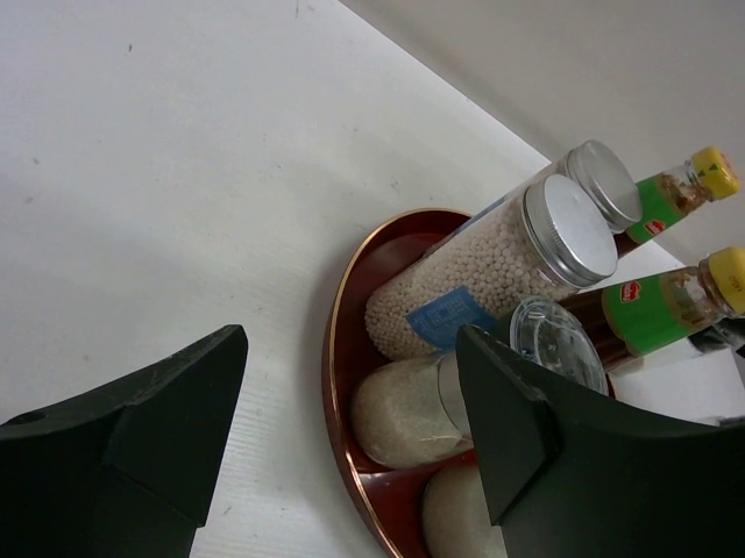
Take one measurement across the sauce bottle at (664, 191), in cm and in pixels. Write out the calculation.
Physical size ≈ 3.3 cm
Edges: (655, 175), (680, 220)
Size in the image = sqrt((680 - 655)^2 + (220 - 175)^2) = 51 px
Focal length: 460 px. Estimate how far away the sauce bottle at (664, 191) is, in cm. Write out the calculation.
Depth = focal length * physical size / size in the image = 460 * 3.3 / 51 = 29.8 cm
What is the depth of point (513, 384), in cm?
9.2
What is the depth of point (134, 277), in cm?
24.0
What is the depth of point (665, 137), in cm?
59.6
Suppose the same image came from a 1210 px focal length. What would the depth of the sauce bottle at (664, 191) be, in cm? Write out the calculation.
Depth = focal length * physical size / size in the image = 1210 * 3.3 / 51 = 78.3 cm
